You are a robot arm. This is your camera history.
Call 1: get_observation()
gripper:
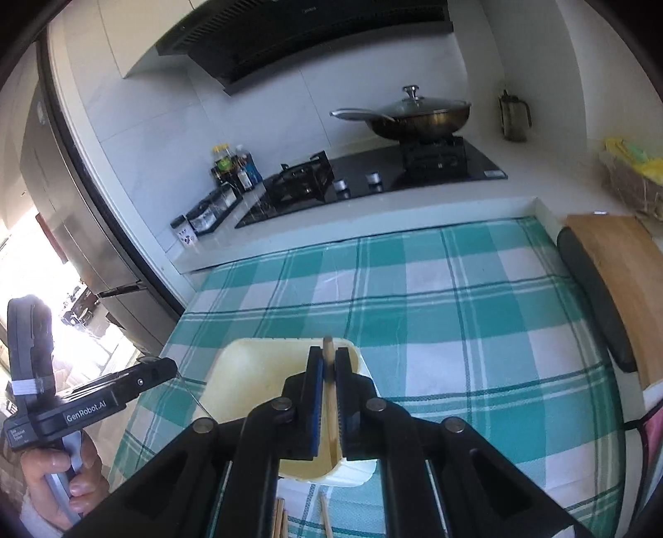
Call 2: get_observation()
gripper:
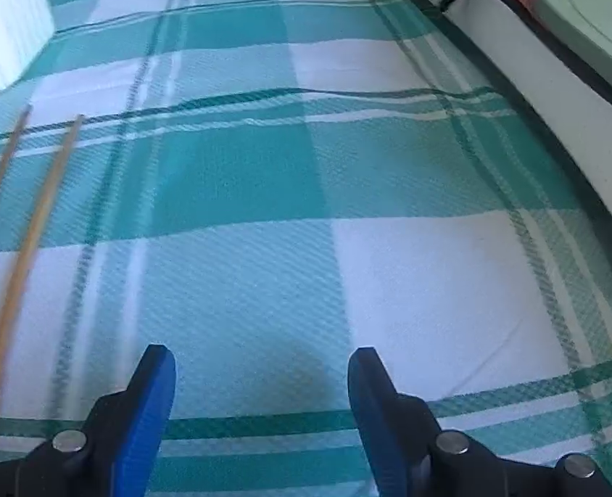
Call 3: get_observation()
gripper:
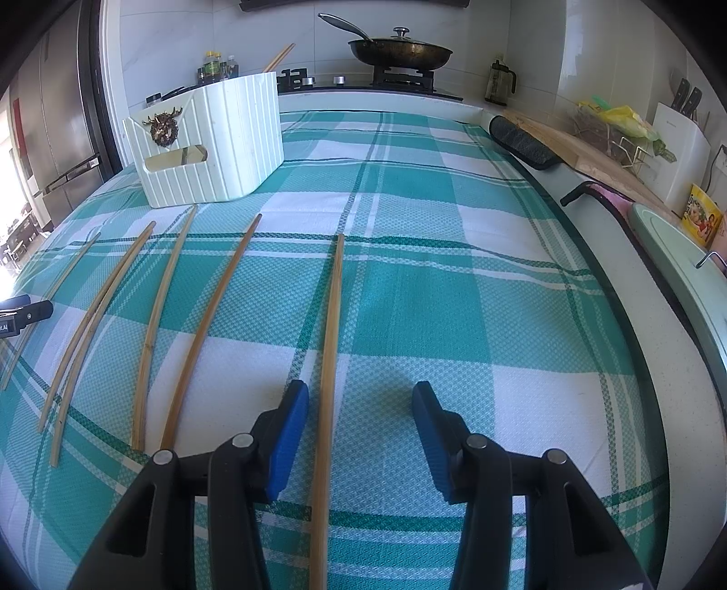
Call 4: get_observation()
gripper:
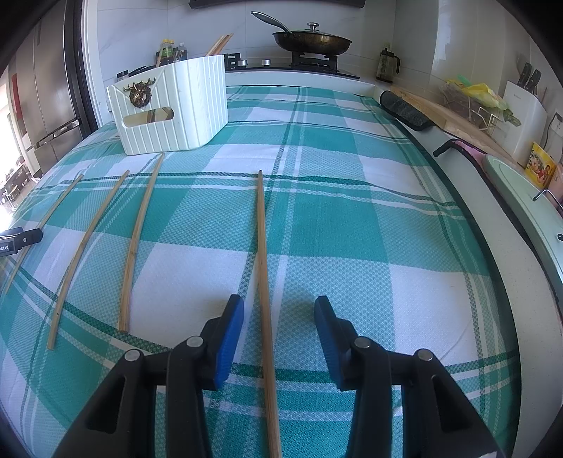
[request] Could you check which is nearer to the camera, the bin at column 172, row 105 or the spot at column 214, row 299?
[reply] spot at column 214, row 299
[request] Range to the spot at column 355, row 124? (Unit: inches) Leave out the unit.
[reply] 13.0
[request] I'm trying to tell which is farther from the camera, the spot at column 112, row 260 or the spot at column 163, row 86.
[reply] spot at column 163, row 86
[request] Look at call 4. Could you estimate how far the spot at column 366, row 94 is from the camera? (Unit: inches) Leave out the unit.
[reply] 19.8
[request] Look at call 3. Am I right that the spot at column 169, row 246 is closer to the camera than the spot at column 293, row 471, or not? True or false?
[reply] false
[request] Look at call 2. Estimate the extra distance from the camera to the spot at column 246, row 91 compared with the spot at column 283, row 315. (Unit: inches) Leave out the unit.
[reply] 3.6
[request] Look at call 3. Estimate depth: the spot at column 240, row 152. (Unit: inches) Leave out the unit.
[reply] 8.4
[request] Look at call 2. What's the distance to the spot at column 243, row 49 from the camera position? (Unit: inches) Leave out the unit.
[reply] 10.9
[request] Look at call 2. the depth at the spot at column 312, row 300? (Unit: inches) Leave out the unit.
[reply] 6.0
